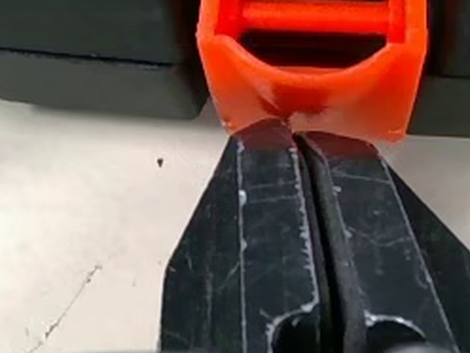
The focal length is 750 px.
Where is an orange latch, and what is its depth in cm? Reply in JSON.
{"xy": [362, 101], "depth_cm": 10.4}
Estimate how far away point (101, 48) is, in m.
0.112
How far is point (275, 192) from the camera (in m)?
0.089
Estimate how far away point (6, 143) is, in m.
0.135
